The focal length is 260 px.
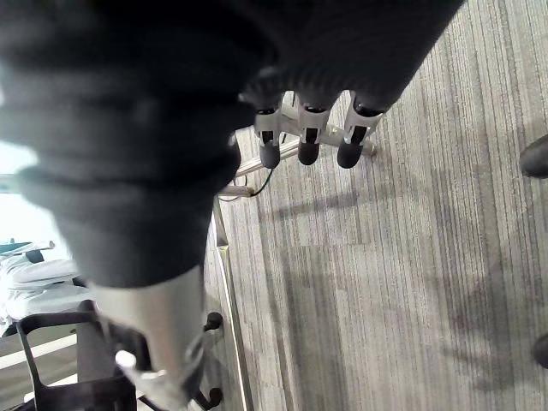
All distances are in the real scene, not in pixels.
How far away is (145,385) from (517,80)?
0.661 meters

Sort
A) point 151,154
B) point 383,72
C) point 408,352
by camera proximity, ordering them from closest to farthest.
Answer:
point 151,154, point 383,72, point 408,352

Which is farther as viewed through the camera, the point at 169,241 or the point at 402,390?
the point at 402,390

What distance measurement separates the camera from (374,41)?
67 millimetres

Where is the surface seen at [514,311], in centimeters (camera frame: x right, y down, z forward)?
(45.5, 17.7, 47.2)

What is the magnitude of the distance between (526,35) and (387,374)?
0.731 meters

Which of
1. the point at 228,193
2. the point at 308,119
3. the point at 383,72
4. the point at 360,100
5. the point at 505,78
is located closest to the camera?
the point at 383,72

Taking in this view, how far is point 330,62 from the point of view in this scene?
0.073m

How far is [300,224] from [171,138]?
70.0 centimetres

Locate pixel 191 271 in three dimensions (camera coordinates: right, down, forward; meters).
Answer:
(-0.021, 0.016, 0.074)

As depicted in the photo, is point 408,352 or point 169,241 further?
point 408,352

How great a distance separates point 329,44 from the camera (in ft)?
0.220

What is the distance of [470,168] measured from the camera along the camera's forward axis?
19.53 inches

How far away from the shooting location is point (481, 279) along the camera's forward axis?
49.9 centimetres

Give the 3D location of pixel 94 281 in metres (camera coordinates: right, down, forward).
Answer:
(-0.044, 0.017, 0.068)

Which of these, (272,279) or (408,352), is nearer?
(408,352)

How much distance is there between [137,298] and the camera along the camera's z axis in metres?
0.069

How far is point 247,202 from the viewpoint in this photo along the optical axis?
86.2cm

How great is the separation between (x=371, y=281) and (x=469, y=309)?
0.627 feet

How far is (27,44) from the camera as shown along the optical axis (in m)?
0.039

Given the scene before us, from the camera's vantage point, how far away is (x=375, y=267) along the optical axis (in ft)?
2.039

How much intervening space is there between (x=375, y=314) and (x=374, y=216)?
23.9cm

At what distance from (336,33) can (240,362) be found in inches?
34.51
